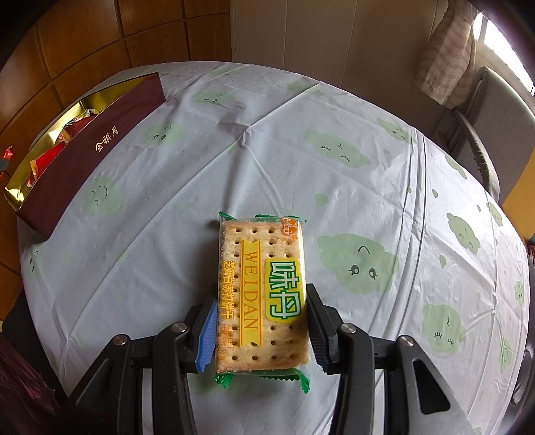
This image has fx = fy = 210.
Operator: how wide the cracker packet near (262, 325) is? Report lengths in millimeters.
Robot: 45 millimeters
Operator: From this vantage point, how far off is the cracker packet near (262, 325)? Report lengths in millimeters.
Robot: 96 millimeters
